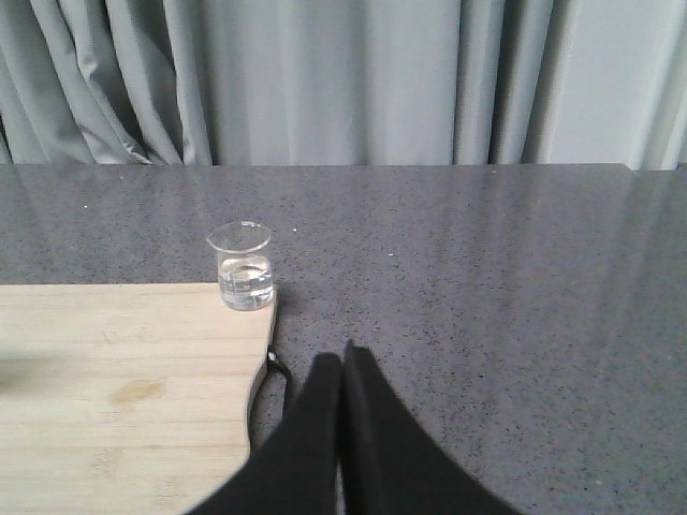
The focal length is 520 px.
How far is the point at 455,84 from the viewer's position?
70.9 centimetres

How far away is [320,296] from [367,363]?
380 millimetres

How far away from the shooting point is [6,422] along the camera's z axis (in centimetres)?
33.9

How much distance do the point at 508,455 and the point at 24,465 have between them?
0.962 feet

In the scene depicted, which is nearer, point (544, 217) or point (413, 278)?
point (413, 278)

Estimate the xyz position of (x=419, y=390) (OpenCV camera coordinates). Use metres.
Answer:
(0.052, 0.105, 0.385)

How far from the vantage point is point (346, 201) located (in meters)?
0.657

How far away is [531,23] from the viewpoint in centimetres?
67.0

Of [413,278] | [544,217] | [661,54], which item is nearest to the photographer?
[413,278]

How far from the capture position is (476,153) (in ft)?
2.469

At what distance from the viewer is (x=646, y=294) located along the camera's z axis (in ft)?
1.585

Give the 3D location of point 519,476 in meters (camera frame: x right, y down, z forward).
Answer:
(0.105, 0.141, 0.323)

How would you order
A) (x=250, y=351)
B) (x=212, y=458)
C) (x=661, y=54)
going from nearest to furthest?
(x=212, y=458), (x=250, y=351), (x=661, y=54)

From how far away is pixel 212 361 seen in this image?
1.268ft

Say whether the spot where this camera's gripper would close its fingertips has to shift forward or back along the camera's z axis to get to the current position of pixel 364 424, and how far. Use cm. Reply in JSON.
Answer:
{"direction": "back", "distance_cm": 3.3}

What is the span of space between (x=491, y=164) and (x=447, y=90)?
0.131 meters

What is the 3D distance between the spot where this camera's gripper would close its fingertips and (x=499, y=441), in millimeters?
267

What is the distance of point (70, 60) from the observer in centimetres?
67.0

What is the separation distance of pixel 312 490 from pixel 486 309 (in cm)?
42.0

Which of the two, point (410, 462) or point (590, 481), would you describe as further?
point (590, 481)

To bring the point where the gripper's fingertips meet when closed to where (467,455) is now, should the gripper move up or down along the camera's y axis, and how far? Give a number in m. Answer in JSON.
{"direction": "down", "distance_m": 0.101}

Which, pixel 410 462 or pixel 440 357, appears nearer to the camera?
pixel 410 462

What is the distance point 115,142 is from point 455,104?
47.5 cm

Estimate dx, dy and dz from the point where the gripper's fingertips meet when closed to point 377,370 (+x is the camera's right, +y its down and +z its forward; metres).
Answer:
(0.005, -0.007, -0.014)

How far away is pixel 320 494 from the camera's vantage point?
6.5 centimetres

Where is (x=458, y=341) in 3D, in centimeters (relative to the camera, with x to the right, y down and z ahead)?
(9.1, 7.8, 43.0)

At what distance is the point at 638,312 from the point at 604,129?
14.13 inches
